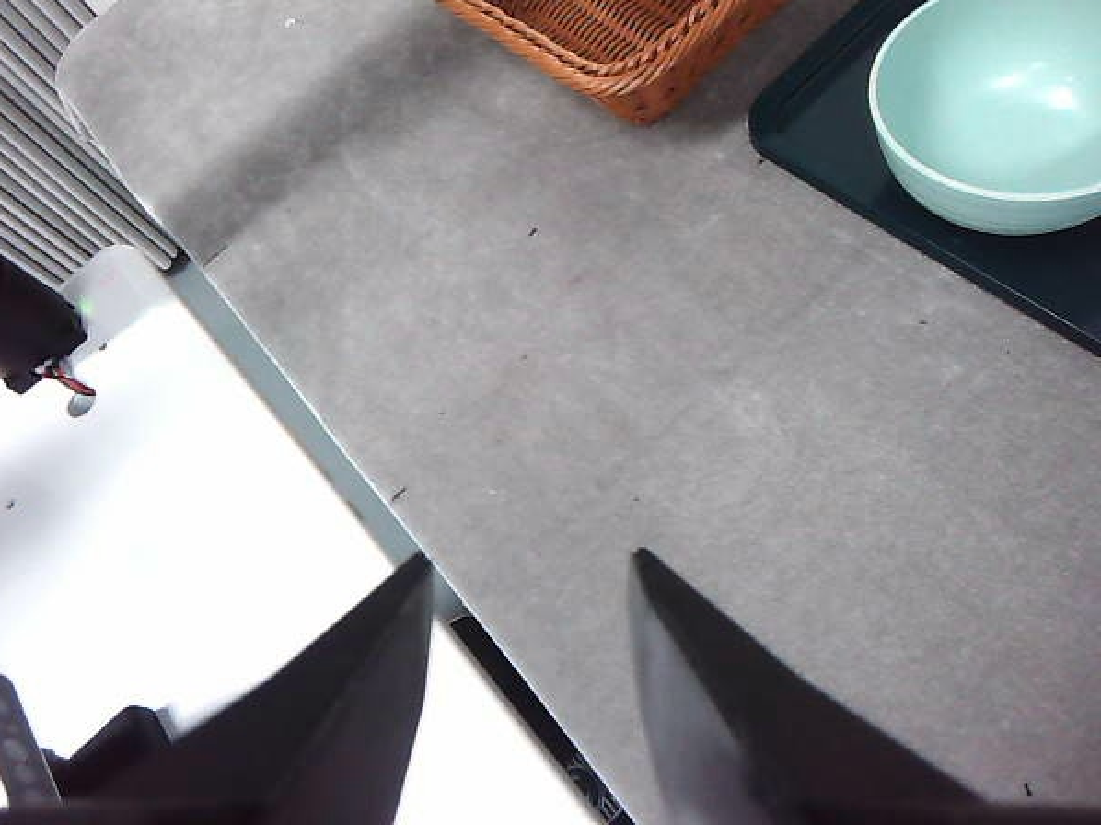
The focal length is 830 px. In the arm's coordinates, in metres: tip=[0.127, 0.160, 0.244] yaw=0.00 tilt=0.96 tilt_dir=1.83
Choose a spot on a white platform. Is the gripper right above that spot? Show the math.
White platform: at (127, 551)
Going straight down, the gripper lands at: (737, 761)
Error right in the picture ≈ -0.296 m
Error up in the picture ≈ 0.107 m
Picture right, in the arm's axes = (cos(yaw), sin(yaw)) = (cos(0.00), sin(0.00)) = (1.000, 0.000)
Picture up, in the arm's axes = (-sin(yaw), cos(yaw)) = (0.000, 1.000)
Move = error right * picture right + error up * picture up = -0.296 * (1.000, 0.000) + 0.107 * (0.000, 1.000) = (-0.296, 0.107) m
Goal = tip + move = (0.127, 0.160) + (-0.296, 0.107) = (-0.169, 0.267) m
Distance to move = sqrt((-0.296)^2 + 0.107^2) = 0.315 m
Lined up (within 0.02 m)? 0.315 >= 0.02, so no
